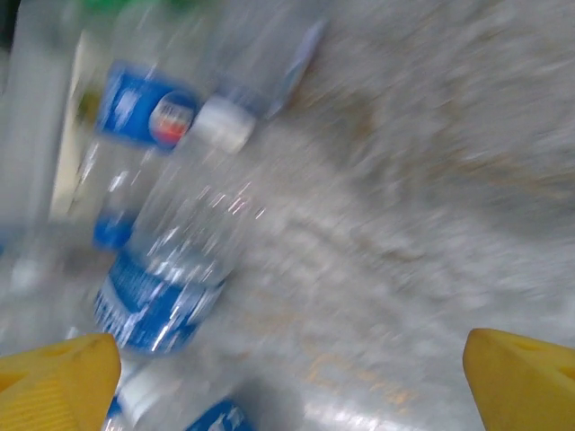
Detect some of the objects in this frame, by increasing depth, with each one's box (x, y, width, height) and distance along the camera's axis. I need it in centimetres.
- clear plastic bottle: [95, 134, 162, 221], 19.3 cm
- clear plastic bottle: [94, 0, 125, 248], 20.5 cm
- clear plastic bottle: [197, 0, 134, 152], 21.8 cm
- clear plastic bottle: [118, 351, 135, 80], 23.9 cm

